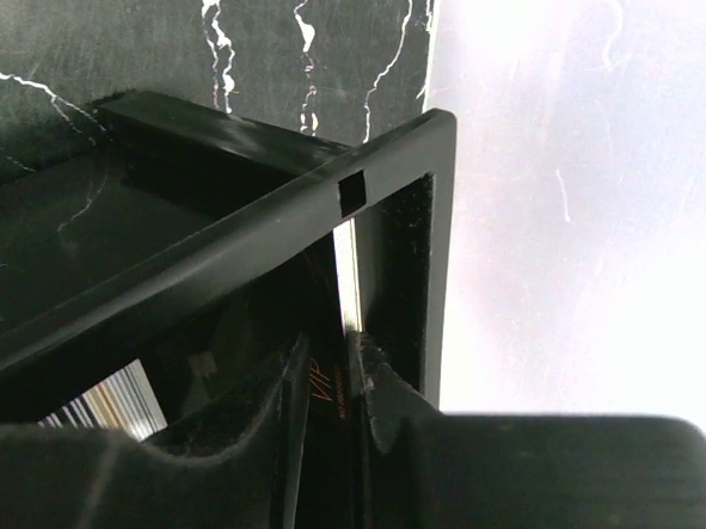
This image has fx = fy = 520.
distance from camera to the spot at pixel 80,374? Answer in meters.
Approx. 0.064 meters
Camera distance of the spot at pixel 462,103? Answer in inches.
Approx. 10.8 inches
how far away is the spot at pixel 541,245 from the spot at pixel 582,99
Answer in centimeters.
Approx. 7.3 centimeters
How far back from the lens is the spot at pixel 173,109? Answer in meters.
Approx. 0.127 meters
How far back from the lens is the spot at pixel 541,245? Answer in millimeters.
Approx. 269 millimeters
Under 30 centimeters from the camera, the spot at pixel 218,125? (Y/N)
Y
